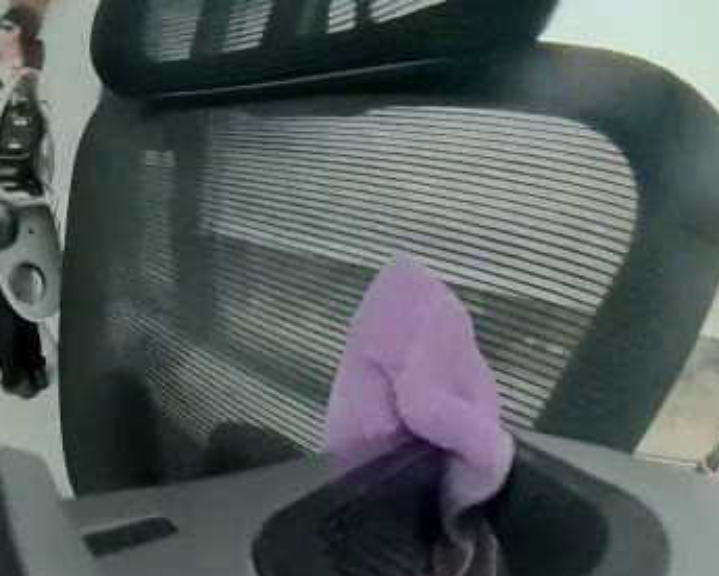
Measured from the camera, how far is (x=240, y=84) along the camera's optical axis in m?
0.210

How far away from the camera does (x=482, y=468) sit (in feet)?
0.269

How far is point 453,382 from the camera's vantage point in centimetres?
9.7

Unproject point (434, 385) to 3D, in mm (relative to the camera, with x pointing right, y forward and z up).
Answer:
(23, 96, -31)

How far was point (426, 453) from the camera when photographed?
0.288ft

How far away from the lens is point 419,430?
0.092 m

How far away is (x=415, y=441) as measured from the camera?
0.093m

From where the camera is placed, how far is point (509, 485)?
0.252 feet

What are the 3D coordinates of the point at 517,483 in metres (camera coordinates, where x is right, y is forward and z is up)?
(0.041, 0.073, -0.057)

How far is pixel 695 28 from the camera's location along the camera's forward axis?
26.0 cm

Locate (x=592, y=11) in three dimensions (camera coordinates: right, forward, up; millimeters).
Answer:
(418, 375, 570)

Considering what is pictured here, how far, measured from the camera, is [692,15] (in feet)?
0.830
